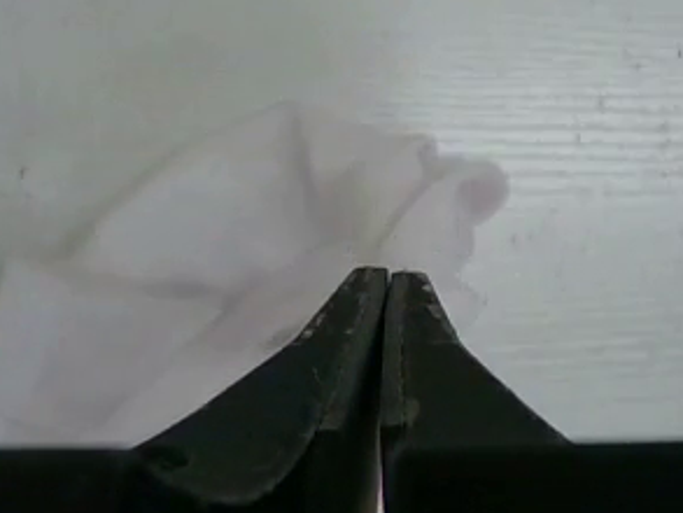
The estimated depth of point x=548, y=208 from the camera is 28.2 cm.
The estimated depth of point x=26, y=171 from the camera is 27.9 cm.
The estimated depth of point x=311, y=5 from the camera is 27.7 cm.
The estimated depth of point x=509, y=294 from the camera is 28.3 cm.
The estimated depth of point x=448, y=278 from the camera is 28.2 cm.
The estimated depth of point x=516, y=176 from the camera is 28.1 cm.
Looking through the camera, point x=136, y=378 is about 28.1 cm away.
